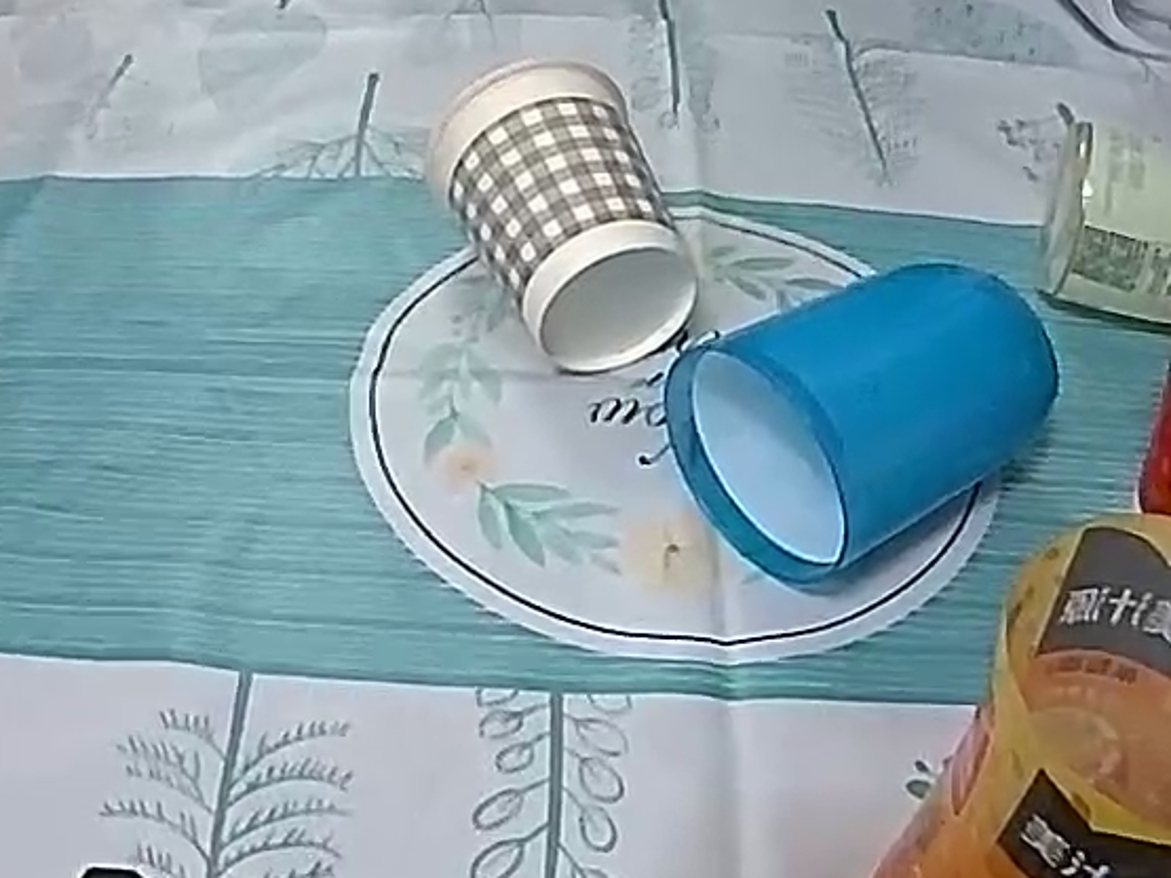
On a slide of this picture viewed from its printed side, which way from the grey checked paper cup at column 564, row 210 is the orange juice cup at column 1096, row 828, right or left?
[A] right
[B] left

A

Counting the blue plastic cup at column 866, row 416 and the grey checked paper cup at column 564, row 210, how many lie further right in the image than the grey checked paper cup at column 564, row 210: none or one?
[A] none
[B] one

B

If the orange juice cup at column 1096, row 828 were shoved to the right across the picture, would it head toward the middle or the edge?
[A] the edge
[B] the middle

A

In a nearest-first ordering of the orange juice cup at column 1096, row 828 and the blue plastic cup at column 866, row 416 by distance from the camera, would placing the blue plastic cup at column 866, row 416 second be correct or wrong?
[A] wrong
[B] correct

B

